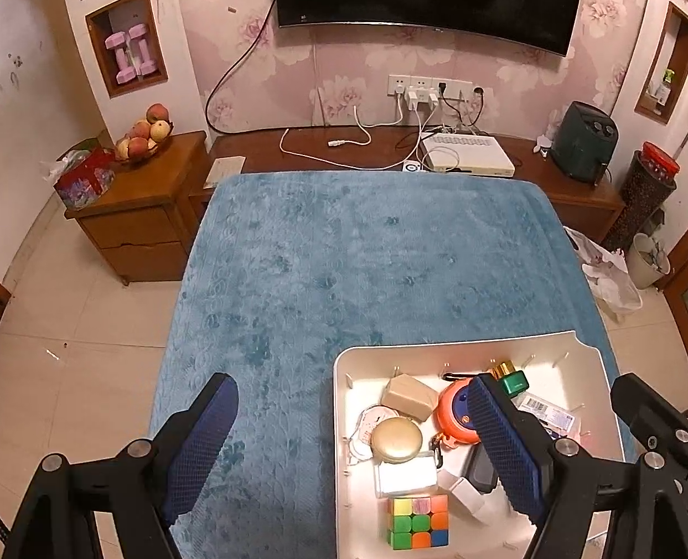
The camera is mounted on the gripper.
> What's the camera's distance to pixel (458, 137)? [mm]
Estimated at 1172 mm.
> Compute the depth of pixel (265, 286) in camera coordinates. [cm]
It's about 47.7 cm away.
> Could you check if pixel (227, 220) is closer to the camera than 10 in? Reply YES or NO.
NO
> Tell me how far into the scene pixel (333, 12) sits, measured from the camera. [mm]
854 mm.
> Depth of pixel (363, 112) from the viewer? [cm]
I'd say 124.0 cm.
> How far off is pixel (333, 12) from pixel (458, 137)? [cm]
I get 65.3 cm.
